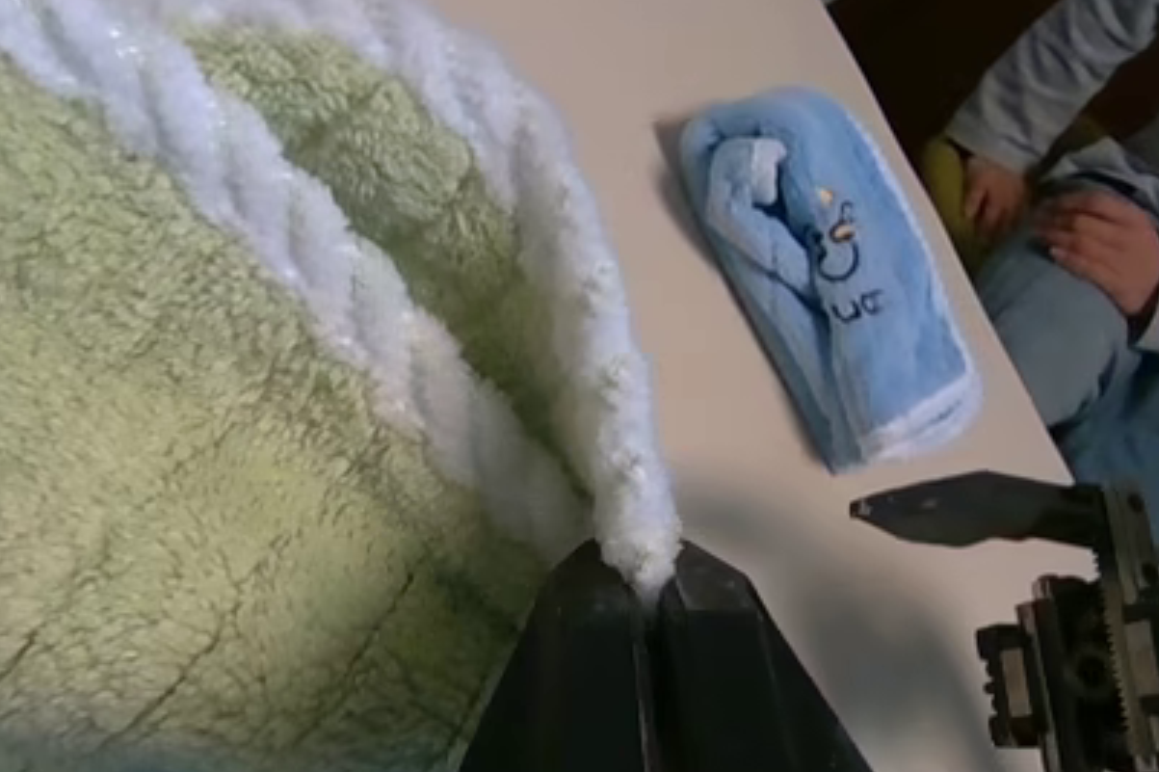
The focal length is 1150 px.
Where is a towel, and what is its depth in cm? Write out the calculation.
Position in the image: (819, 244)
Edge pixels: (745, 101), (929, 449)
Apparent size = √((929 - 745)² + (449 - 101)²) = 394 px
True size ≈ 14.7 cm
Distance = focal length × true size / apparent size = 1150 × 14.7 / 394 = 42.9 cm
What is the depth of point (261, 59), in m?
0.173
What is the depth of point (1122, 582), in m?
0.312
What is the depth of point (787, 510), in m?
0.391
